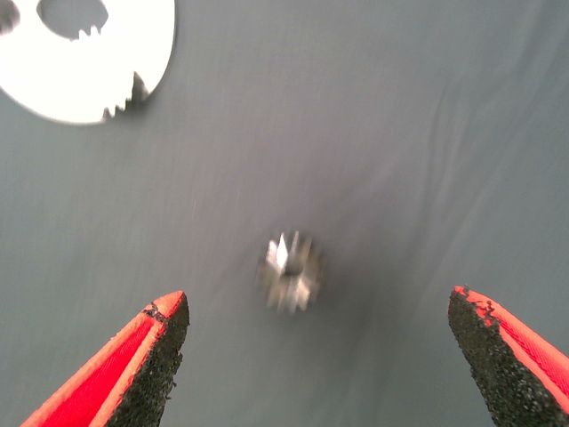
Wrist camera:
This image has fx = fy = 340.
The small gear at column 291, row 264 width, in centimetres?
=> The true width of the small gear at column 291, row 264 is 5.4 centimetres.
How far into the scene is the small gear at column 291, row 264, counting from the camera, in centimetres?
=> The distance from the camera to the small gear at column 291, row 264 is 28.7 centimetres.
